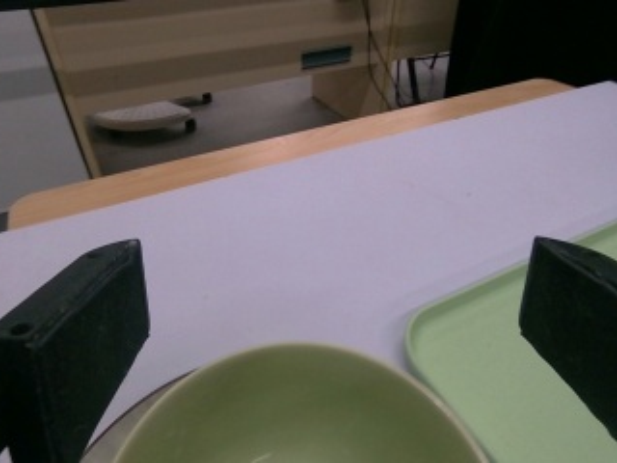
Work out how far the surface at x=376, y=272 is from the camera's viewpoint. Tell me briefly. The depth of the surface at x=376, y=272 is 12.1 inches.
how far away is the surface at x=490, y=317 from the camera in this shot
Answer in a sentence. In camera coordinates, the surface at x=490, y=317 has a depth of 10.7 inches.
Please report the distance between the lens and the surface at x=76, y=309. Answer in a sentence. In camera coordinates, the surface at x=76, y=309 has a depth of 2.6 inches.
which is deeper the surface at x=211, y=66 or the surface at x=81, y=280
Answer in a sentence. Looking at the surface at x=211, y=66 and the surface at x=81, y=280, the one further back is the surface at x=211, y=66.
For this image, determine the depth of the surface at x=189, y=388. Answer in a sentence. The z-distance from the camera to the surface at x=189, y=388 is 6.1 inches.
